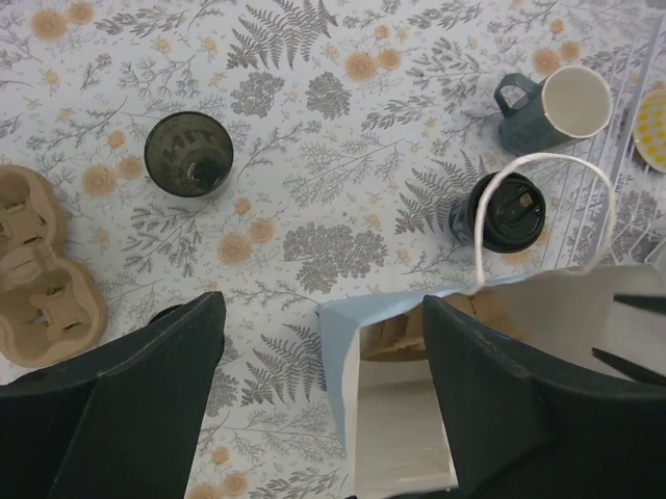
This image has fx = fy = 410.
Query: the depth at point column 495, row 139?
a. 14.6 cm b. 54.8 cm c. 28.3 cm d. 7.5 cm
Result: b
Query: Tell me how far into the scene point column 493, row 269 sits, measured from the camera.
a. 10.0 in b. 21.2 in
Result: b
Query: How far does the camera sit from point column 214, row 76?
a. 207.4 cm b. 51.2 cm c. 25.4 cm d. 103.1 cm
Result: b
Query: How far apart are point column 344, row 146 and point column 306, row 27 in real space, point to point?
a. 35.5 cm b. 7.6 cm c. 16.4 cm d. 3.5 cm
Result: c
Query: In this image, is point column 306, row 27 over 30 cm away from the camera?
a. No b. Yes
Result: b
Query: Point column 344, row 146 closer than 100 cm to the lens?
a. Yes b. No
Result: a
